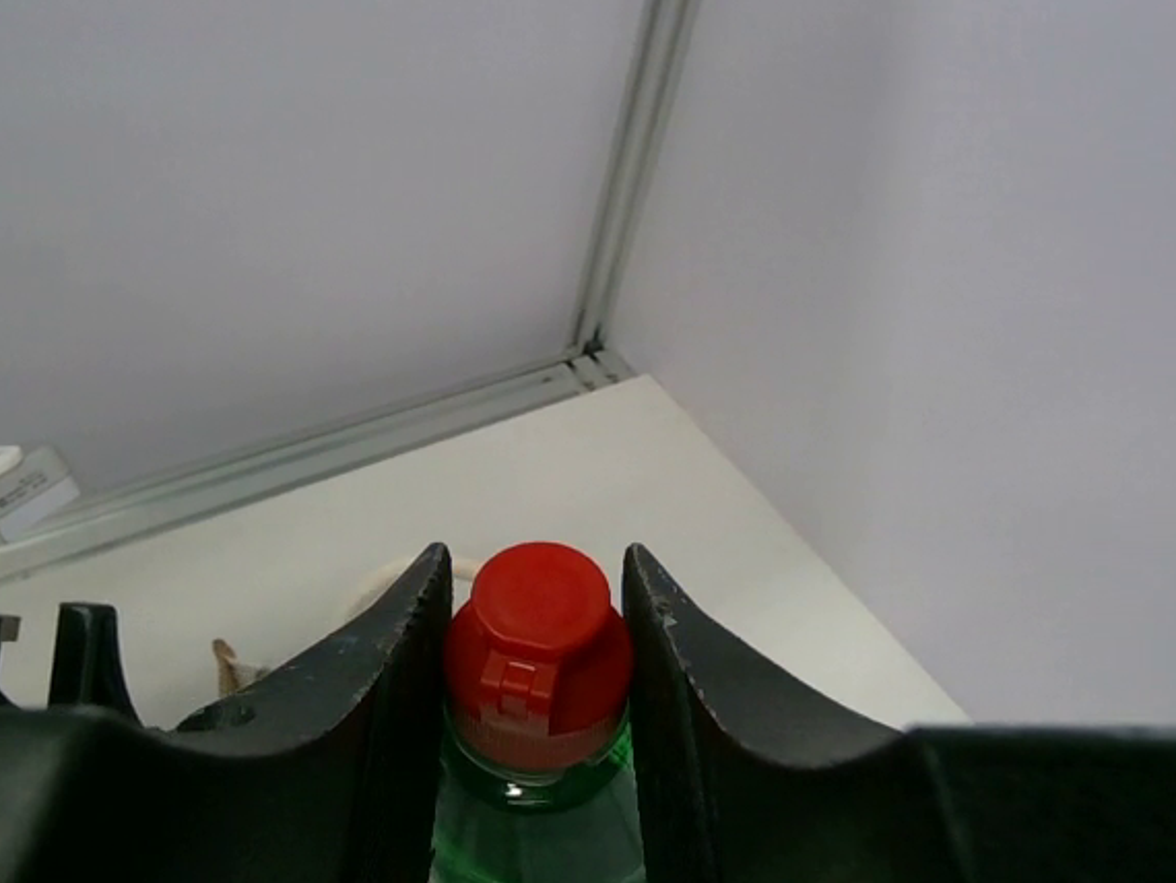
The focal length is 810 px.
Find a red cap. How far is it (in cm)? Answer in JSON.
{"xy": [539, 648], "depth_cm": 11.3}
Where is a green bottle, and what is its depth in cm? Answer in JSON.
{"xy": [539, 838], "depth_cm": 13.2}
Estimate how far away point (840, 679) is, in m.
0.612
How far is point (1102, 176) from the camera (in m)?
0.423
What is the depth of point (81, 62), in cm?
45.3
